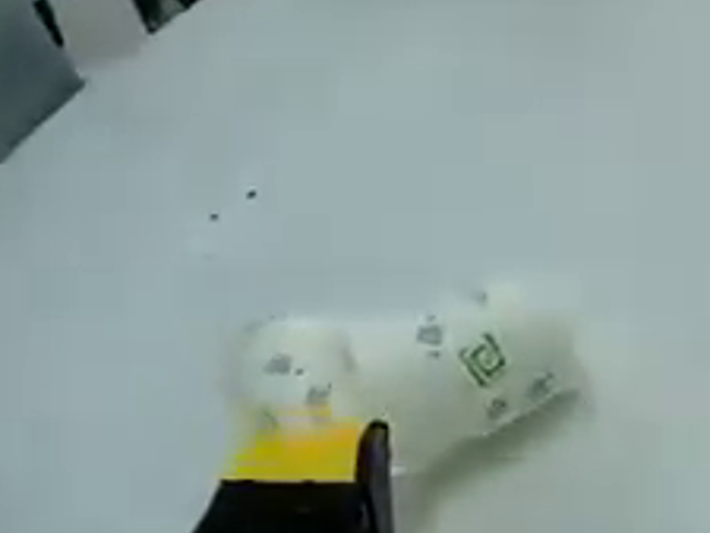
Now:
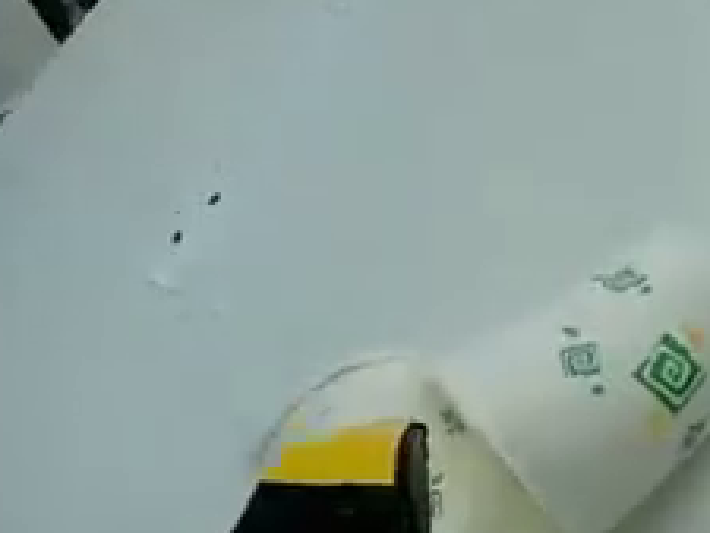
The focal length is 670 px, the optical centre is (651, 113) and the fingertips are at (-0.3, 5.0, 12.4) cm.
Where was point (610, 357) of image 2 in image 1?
[451, 340]
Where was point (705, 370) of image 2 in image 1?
[508, 364]
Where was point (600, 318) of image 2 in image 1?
[452, 315]
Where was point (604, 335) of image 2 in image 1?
[451, 326]
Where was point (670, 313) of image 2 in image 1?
[493, 321]
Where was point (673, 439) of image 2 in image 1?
[479, 406]
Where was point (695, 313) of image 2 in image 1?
[512, 327]
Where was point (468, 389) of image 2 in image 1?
[360, 341]
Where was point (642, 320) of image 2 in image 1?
[476, 322]
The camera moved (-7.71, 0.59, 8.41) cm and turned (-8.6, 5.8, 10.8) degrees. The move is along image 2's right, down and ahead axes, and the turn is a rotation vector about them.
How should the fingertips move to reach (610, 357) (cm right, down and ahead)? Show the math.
In image 1: (451, 340)
Lens distortion: too large to triangulate
Estimated depth ~ 15.6 cm
Right of the camera ~ -1.0 cm
Down from the camera ~ 6.0 cm
From the fingertips = (right, down, depth) - fingertips = (-1.0, 6.0, 15.6) - (-0.3, 5.0, 12.4) = (-0.7, 1.0, 3.2) cm
If I closed now, would that point be between the fingertips? no
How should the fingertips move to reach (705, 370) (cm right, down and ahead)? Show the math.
In image 1: (508, 364)
Lens distortion: large, but it has little effect on this depth
Without the rotation = (508, 364) rotated by (8.6, -5.8, -10.8) degrees = (484, 287)
Shift in x = 484 - 705 = -221 px
Pixels from centre = 484 - 651 = -167 px
Depth = (focal length * move right - pixels from centre * move ahead) / shift = (670 * (-7.71) - (-167) * 8.41) / (-221) = (-5165.7 - (-1404.47)) / (-221) = -3761.23 / (-221) = 17.0 cm
Right of the camera ~ 1.4 cm
Down from the camera ~ 7.0 cm
From the fingertips = (right, down, depth) - fingertips = (1.4, 7.0, 17.0) - (-0.3, 5.0, 12.4) = (1.7, 2.0, 4.6) cm
If I closed now, would that point be between the fingertips? no
